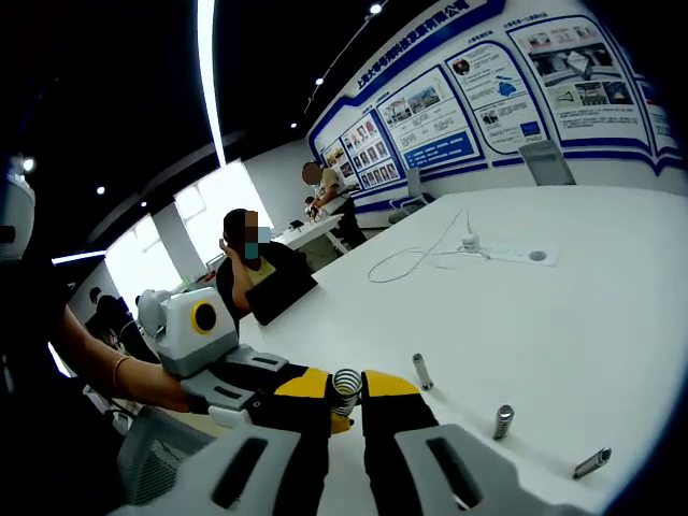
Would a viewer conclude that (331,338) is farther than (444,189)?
No

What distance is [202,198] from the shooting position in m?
3.97

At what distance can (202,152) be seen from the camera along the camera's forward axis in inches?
117.25

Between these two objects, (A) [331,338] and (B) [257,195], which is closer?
(A) [331,338]

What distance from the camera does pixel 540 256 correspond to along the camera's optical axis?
1.079 ft

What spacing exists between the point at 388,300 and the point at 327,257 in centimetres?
289.7

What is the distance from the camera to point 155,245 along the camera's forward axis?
3.59 metres

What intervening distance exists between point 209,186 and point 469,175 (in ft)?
15.66

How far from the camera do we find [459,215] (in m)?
0.75

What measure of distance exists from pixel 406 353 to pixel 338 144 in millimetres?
4194

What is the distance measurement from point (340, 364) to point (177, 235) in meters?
5.08

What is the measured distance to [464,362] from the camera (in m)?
0.24

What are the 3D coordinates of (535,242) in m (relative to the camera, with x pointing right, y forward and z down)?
(0.417, 0.373, -0.052)

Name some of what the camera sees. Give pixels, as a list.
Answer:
- end pin (591, 463)
- grey chair (547, 163)

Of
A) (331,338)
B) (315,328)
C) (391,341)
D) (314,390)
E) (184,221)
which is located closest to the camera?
(314,390)

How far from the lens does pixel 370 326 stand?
0.41 m

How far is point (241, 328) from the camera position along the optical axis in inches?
26.83

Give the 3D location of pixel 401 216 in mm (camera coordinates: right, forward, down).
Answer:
(669, 2735, -616)
